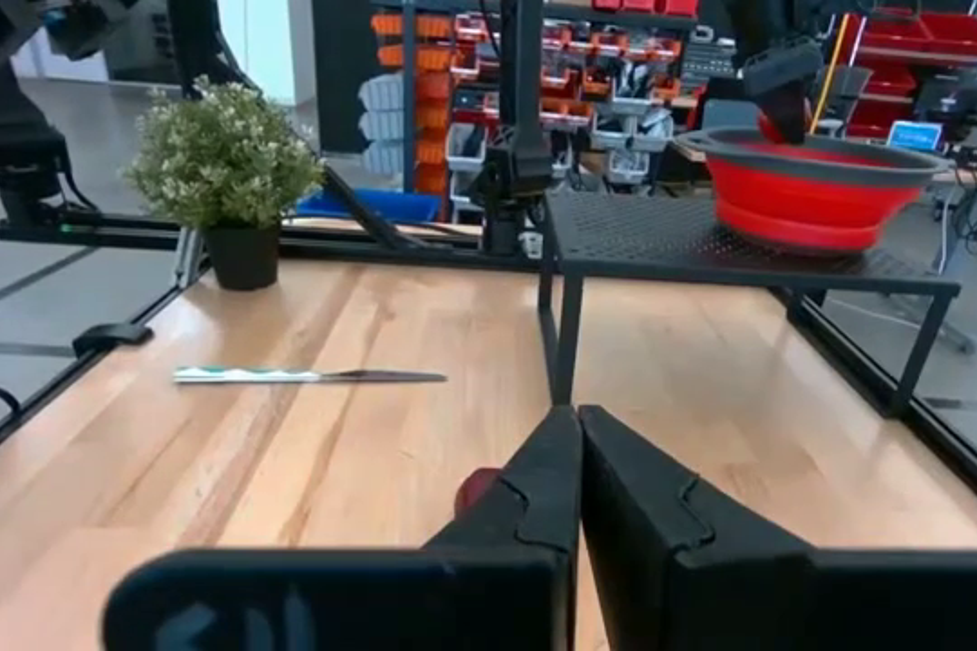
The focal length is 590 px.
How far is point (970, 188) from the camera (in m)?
2.444
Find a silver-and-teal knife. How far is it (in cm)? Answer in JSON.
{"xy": [190, 373], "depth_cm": 50.0}
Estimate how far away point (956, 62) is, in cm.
435.4
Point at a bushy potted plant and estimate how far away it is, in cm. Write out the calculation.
Location: (221, 172)
Edges: (177, 221), (288, 120)
Size in the image = sqrt((288 - 177)^2 + (221 - 120)^2) = 150 px
Physical size ≈ 15.4 cm
Depth = focal length * physical size / size in the image = 590 * 15.4 / 150 = 60.6 cm
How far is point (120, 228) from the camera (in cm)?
75.4
